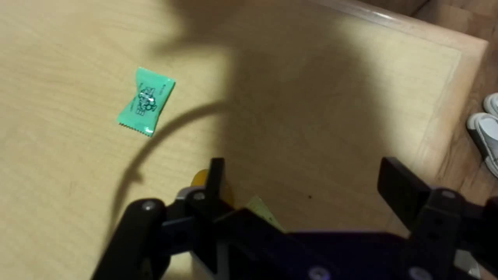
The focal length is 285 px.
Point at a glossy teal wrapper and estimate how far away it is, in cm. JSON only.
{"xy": [147, 102], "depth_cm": 26.2}
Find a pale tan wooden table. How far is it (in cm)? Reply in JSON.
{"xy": [46, 187], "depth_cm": 26.8}
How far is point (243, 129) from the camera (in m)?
0.25
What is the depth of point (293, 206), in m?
0.23
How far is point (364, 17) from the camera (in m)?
0.26
